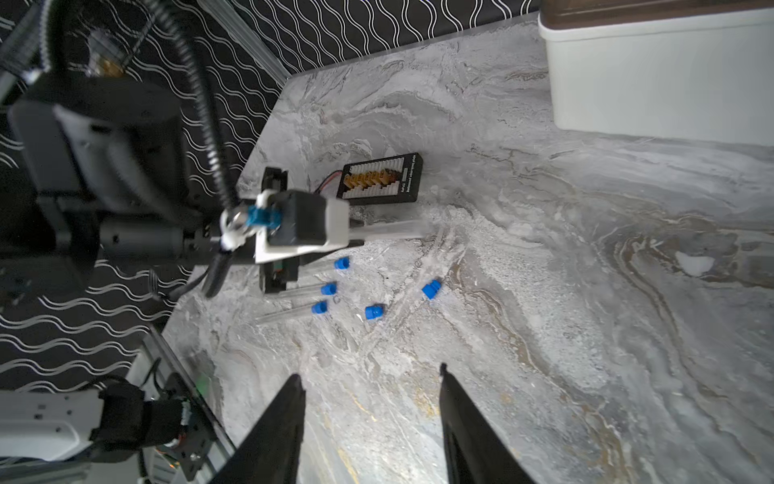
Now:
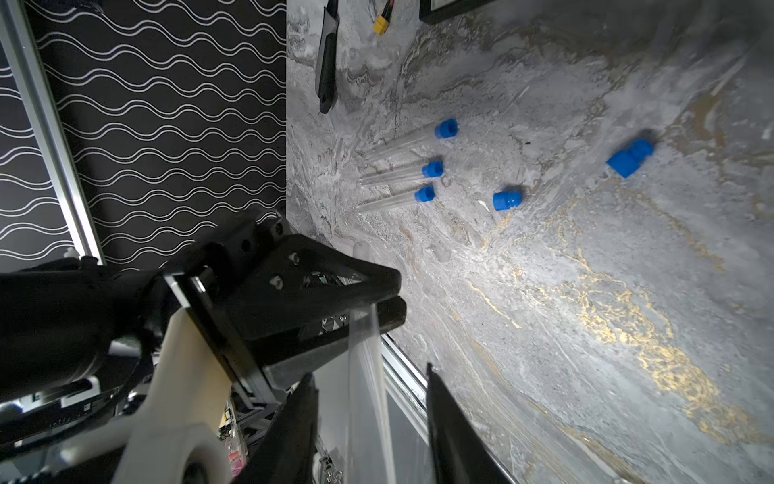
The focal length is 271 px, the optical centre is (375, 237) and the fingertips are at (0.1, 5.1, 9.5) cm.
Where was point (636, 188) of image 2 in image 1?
[436, 306]
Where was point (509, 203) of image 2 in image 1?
[374, 314]
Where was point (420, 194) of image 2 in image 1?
[316, 307]
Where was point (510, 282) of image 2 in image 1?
[372, 379]
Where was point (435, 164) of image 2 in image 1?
[330, 286]
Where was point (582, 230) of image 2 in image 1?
[413, 333]
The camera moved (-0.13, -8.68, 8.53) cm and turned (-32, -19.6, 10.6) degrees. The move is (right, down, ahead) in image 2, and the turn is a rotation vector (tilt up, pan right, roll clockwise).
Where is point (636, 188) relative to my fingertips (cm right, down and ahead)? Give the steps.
In image 1: (436, 306)
Lens distortion: small
With the camera's turn undone = (436, 306) rotated by (32, 19.6, -10.6) degrees = (551, 123)
Disparity in x = 551 - 636 = -85 px
Pixels from centre = 551 - 375 = 176 px
Depth = (focal length * move right - pixels from centre * move ahead) / disparity = (271 * (-0.13) - 176 * 8.53) / (-85) = (-35.23 - 1501.28) / (-85) = -1536.51 / (-85) = 18.1 cm
Right of the camera ≈ 17.5 cm
Down from the camera ≈ -3.1 cm
Offset = (right, down, depth) - fingertips = (17.5, -3.1, 18.1) - (0.1, 5.1, 9.5) = (17.4, -8.2, 8.6) cm
Between the fingers? no
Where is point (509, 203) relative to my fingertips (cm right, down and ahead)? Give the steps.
In image 1: (374, 314)
Lens distortion: small, but non-square pixels can throw off triangulation
Depth ≈ 23.7 cm
Right of the camera ≈ 11.7 cm
Down from the camera ≈ -2.8 cm
Offset = (right, down, depth) - fingertips = (11.7, -2.8, 23.7) - (0.1, 5.1, 9.5) = (11.6, -7.9, 14.2) cm
Between the fingers? no
